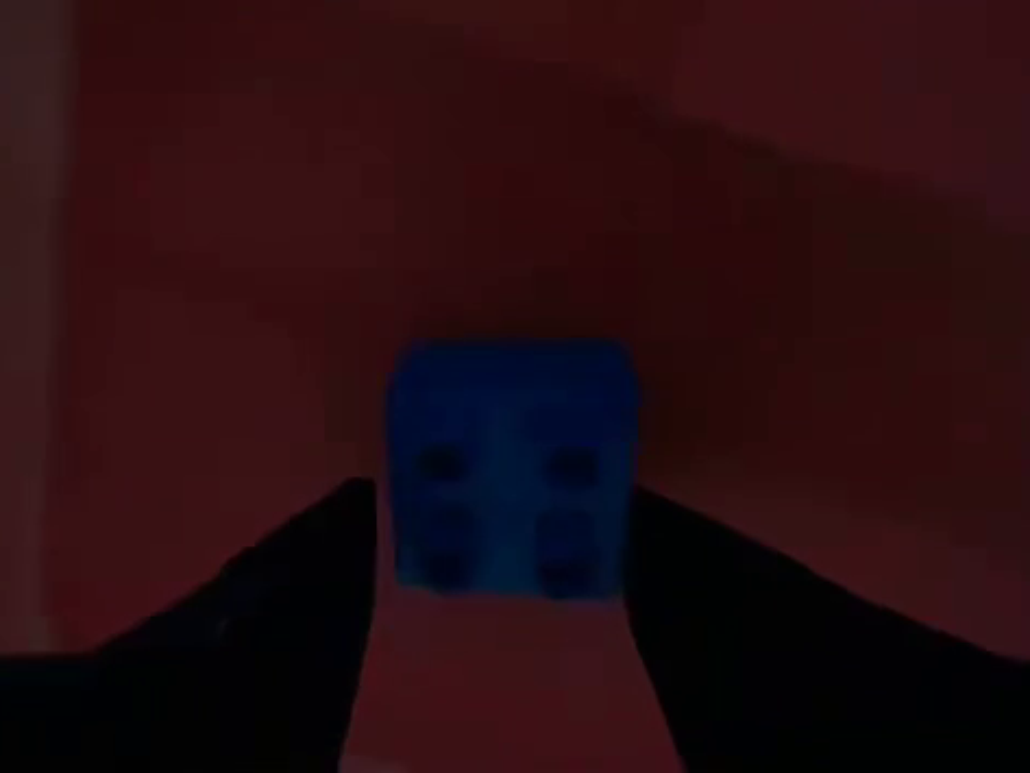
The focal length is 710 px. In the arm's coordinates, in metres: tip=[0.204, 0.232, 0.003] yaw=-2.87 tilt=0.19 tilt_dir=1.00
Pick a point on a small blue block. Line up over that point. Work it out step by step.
Small blue block: pixel (515, 462)
Where the gripper would land: (505, 506)
Gap right in the picture ≈ 0.001 m
Gap up in the picture ≈ 0.015 m
Picture right, in the arm's axes = (cos(yaw), sin(yaw)) = (cos(-2.87), sin(-2.87)) = (-0.963, -0.268)
Picture up, in the arm's axes = (-sin(yaw), cos(yaw)) = (0.268, -0.963)
Move = gap right * picture right + gap up * picture up = 0.001 * (-0.963, -0.268) + 0.015 * (0.268, -0.963) = (0.003, -0.015) m
New position = tip + move = (0.204, 0.232) + (0.003, -0.015) = (0.207, 0.217) m
Length of the move = sqrt(0.003^2 + (-0.015)^2) = 0.015 m
Lined up before the move (within 0.02 m)? 0.015 < 0.02, so yes
